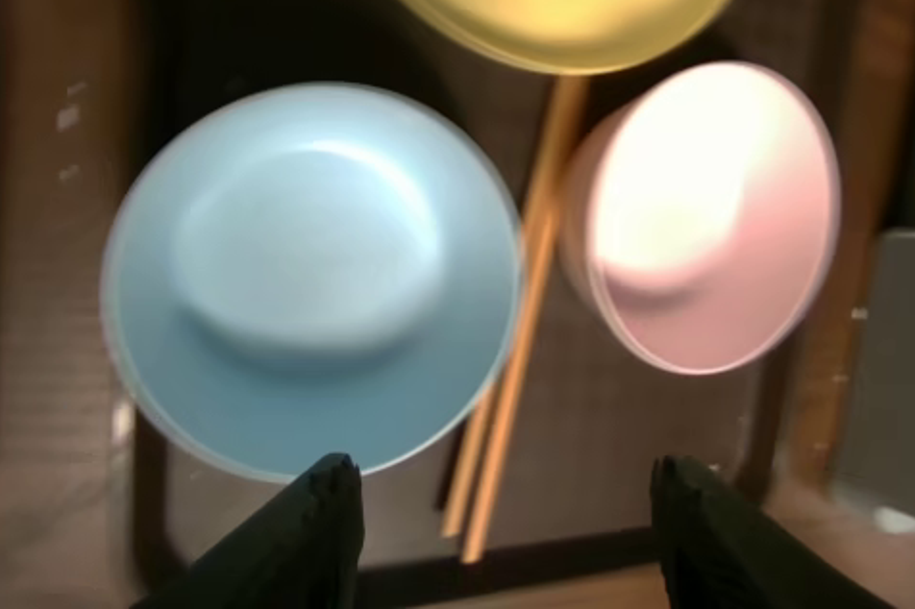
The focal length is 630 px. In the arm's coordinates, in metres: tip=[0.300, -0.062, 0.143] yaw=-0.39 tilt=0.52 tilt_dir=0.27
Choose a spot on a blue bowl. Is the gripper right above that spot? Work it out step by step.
Blue bowl: pixel (312, 271)
Spot straight below the gripper: (334, 298)
Offset right in the image: about -0.008 m
Offset up in the image: about 0.011 m
Image right, in the arm's axes = (cos(yaw), sin(yaw)) = (cos(-0.39), sin(-0.39)) = (0.925, -0.380)
Image up, in the arm's axes = (-sin(yaw), cos(yaw)) = (0.380, 0.925)
Move = offset right * image right + offset up * image up = -0.008 * (0.925, -0.380) + 0.011 * (0.380, 0.925) = (-0.003, 0.013) m
New position = tip + move = (0.300, -0.062) + (-0.003, 0.013) = (0.297, -0.049) m
Distance to move = sqrt((-0.003)^2 + 0.013^2) = 0.013 m
Lined up (within 0.02 m)? 0.013 < 0.02, so yes
